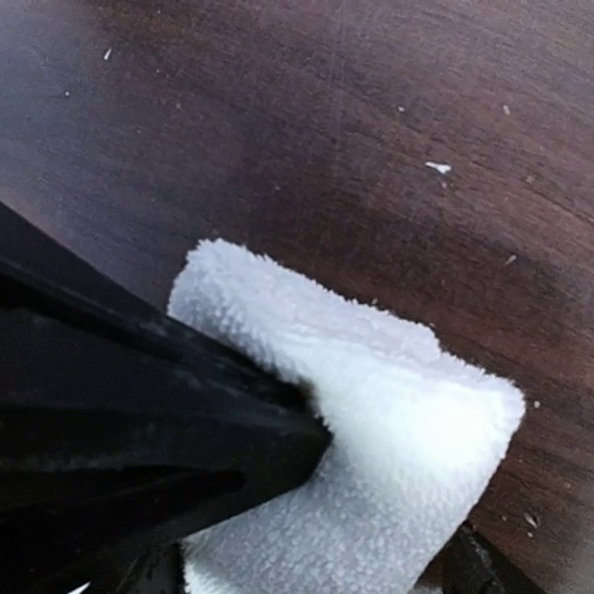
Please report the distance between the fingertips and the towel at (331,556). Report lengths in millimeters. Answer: 26
